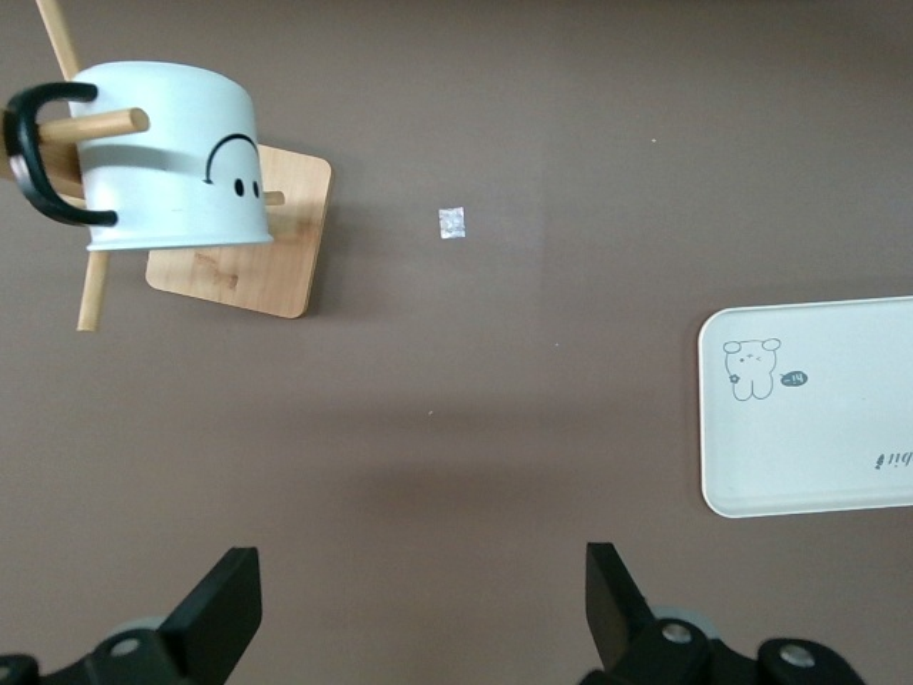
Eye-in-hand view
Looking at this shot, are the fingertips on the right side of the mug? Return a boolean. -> true
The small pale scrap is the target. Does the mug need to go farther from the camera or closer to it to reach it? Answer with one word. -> farther
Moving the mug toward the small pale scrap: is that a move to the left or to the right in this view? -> right
